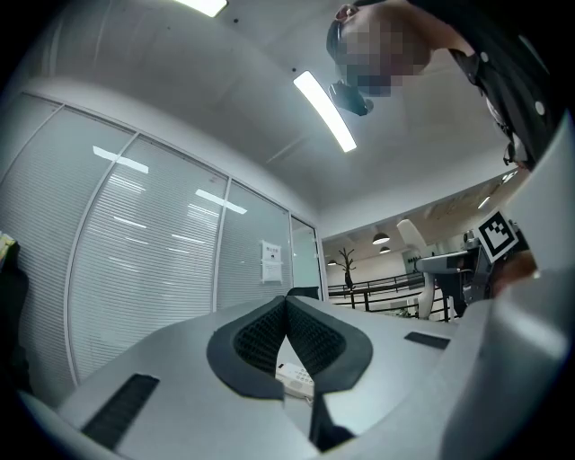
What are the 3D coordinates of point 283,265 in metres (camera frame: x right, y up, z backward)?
(-0.013, -0.463, -1.737)

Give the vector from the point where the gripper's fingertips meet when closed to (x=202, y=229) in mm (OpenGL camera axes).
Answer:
(-725, 59, -975)

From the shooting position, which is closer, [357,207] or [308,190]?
[357,207]

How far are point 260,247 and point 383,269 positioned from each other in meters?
6.259

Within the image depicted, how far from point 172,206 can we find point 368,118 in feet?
10.087

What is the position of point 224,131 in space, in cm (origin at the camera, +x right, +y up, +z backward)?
(-83.8, 137.8, -155.4)

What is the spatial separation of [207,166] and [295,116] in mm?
1623

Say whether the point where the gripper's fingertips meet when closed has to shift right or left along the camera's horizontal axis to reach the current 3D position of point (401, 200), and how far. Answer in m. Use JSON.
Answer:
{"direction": "right", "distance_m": 2.131}

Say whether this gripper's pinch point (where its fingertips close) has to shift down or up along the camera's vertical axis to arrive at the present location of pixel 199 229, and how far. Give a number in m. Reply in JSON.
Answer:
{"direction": "up", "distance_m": 0.059}

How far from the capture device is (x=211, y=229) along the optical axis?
115.1cm

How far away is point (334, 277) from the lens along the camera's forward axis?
5877mm

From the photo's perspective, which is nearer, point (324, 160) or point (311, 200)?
point (324, 160)

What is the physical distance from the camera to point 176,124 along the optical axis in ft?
3.374

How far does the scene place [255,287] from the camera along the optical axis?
131.6 cm

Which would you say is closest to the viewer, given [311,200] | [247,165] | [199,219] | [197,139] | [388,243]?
[199,219]

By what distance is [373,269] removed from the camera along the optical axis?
556.2 centimetres

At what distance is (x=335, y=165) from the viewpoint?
8.946ft

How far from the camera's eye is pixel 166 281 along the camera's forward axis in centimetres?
75.4

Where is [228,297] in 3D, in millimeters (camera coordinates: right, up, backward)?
(-489, -595, -1070)

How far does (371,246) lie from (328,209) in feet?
13.558

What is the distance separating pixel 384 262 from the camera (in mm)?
5346

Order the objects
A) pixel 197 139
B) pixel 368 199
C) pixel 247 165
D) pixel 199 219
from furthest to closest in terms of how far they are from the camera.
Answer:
pixel 368 199
pixel 247 165
pixel 197 139
pixel 199 219

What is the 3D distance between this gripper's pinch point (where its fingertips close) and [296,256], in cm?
201.9

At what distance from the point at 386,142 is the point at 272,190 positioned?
8.331 feet

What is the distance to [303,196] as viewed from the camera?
2.764 metres

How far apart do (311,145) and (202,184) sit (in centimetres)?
207.5
